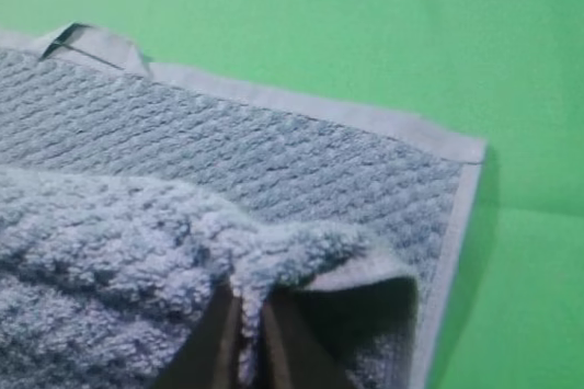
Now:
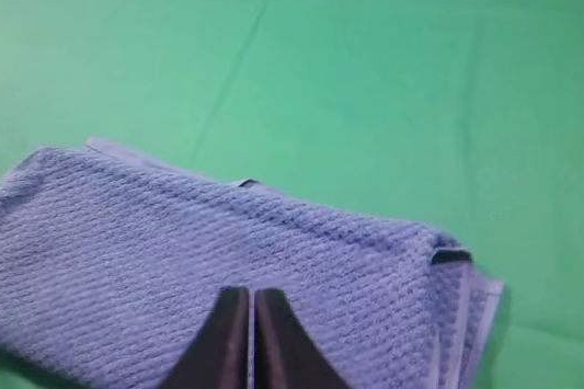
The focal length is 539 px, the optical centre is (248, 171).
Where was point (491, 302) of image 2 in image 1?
[468, 176]
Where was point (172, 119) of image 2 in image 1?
out of view
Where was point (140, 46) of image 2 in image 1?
out of view
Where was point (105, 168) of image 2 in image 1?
out of view
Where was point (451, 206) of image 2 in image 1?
[397, 31]
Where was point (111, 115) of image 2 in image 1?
out of view
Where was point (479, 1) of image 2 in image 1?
out of view
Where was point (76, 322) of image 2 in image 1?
out of view
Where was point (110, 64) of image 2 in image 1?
out of view
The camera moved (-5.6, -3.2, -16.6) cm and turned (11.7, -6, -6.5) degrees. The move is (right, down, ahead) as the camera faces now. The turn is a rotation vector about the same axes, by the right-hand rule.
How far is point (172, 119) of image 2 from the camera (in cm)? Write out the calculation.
Same point in image 1: out of view, so can't triangulate
Depth by eye ≈ 55.1 cm
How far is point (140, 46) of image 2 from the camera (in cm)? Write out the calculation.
Same point in image 1: out of view, so can't triangulate
Depth by eye ≈ 62.4 cm
